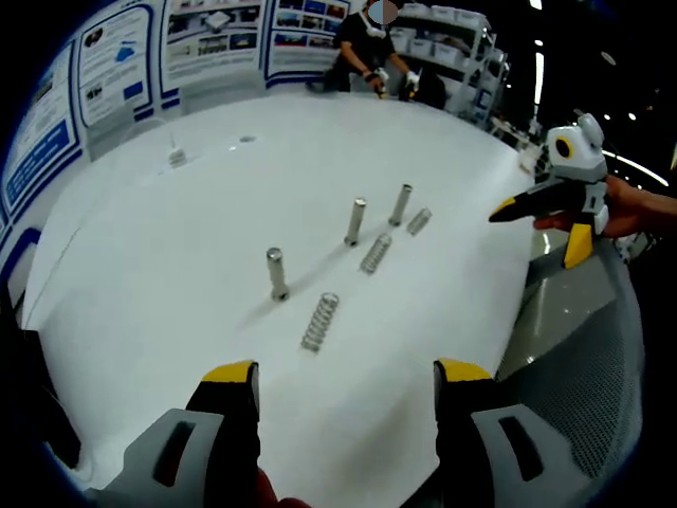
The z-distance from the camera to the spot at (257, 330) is eighteen centimetres.
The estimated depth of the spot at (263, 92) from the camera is eighty-four centimetres.
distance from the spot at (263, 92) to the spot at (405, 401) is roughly one hundred twenty-five centimetres
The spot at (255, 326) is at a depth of eighteen centimetres.
